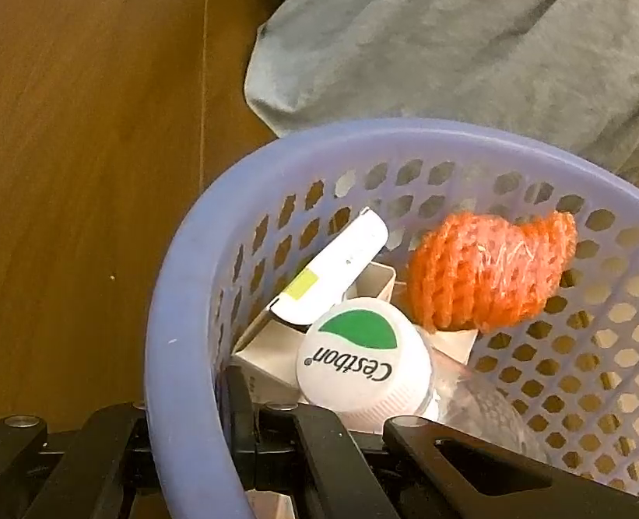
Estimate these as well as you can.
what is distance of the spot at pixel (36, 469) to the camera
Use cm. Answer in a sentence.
The distance between the lens and the spot at pixel (36, 469) is 7.5 cm.

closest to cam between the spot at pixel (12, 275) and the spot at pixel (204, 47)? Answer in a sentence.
In the comparison between the spot at pixel (12, 275) and the spot at pixel (204, 47), the closer to the camera is the spot at pixel (12, 275).

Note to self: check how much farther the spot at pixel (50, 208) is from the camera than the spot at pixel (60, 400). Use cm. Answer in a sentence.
The camera's distance to the spot at pixel (50, 208) is greater than its distance to the spot at pixel (60, 400) by 5.8 cm.

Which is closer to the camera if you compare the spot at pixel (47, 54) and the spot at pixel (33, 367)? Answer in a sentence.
From the camera's viewpoint, the closer of the spot at pixel (47, 54) and the spot at pixel (33, 367) is the spot at pixel (33, 367).

